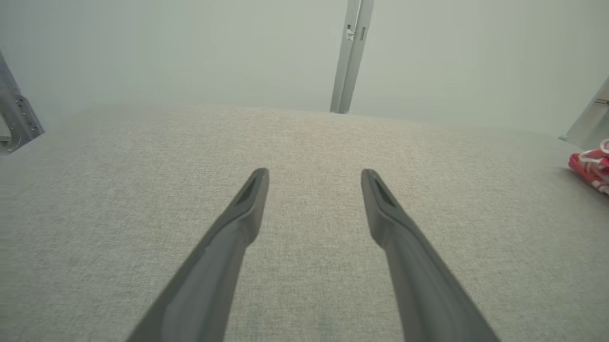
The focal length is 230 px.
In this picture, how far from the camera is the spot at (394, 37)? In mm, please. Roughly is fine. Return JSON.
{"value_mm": 675}
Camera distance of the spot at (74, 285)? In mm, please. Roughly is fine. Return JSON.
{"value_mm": 153}
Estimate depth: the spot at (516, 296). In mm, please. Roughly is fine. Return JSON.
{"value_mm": 182}
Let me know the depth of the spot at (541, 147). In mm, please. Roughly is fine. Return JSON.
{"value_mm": 442}
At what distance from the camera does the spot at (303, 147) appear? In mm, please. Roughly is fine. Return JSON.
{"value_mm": 321}
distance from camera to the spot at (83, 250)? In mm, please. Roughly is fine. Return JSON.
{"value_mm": 174}
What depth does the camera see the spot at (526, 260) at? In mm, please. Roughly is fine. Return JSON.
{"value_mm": 210}
